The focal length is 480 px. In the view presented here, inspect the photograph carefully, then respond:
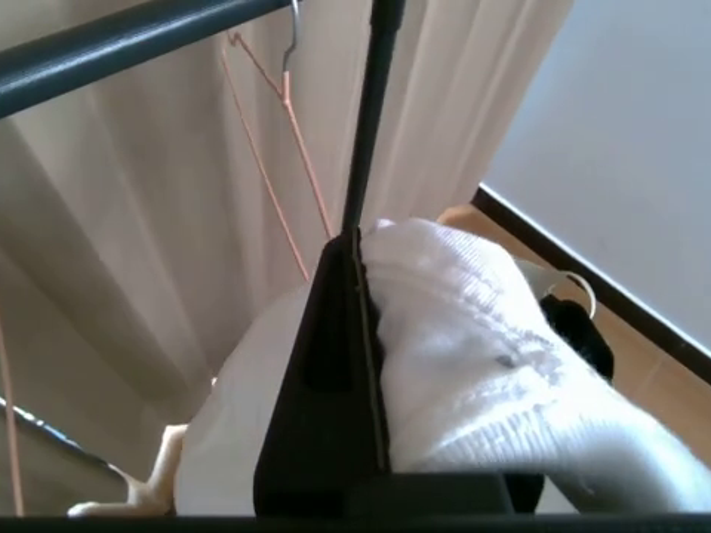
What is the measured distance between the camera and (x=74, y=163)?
466 mm

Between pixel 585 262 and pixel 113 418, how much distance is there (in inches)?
55.36

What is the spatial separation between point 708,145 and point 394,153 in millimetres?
748

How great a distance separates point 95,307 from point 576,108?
4.124ft

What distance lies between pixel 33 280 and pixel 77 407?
0.944ft

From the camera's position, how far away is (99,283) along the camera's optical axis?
1.980ft

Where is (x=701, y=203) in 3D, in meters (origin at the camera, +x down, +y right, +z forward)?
(-0.156, 0.856, 1.237)

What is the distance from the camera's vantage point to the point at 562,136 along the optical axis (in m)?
1.395

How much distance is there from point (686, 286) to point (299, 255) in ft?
3.598

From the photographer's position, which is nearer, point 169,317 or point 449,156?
point 169,317

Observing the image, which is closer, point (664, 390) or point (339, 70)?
point (339, 70)

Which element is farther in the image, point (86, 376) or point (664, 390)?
point (664, 390)

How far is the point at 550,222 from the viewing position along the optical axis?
1.596 m

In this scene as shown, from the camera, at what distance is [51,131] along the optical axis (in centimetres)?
42.4

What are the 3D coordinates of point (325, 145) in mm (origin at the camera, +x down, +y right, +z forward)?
(-203, -52, 816)

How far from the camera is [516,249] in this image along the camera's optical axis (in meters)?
1.695

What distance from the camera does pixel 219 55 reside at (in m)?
0.519

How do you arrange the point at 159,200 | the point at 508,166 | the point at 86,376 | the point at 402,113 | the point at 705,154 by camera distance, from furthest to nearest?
the point at 508,166
the point at 705,154
the point at 402,113
the point at 86,376
the point at 159,200

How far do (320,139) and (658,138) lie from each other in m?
0.912

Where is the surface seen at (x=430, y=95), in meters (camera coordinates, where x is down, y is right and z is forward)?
(-0.345, 0.149, 0.985)

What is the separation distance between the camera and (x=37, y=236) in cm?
50.1

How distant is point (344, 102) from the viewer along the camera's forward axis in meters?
0.759

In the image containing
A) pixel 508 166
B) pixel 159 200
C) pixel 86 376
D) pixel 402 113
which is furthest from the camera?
pixel 508 166
